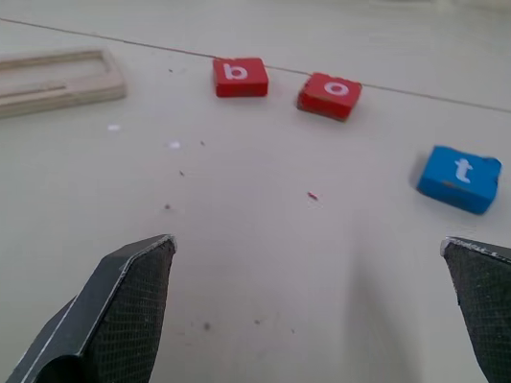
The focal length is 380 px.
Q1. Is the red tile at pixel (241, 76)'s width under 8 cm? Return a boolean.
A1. true

